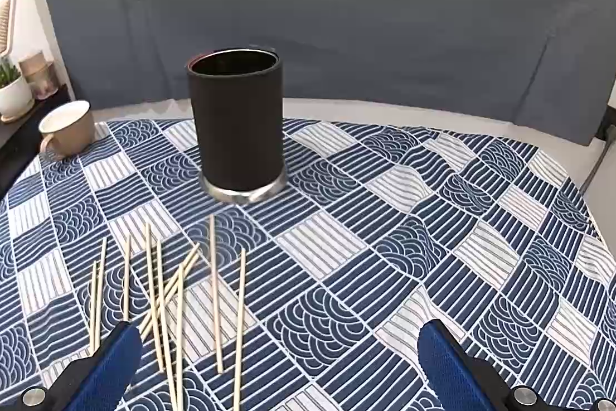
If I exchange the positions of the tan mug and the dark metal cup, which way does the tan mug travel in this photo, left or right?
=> Right.
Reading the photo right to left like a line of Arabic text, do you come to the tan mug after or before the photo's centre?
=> After.
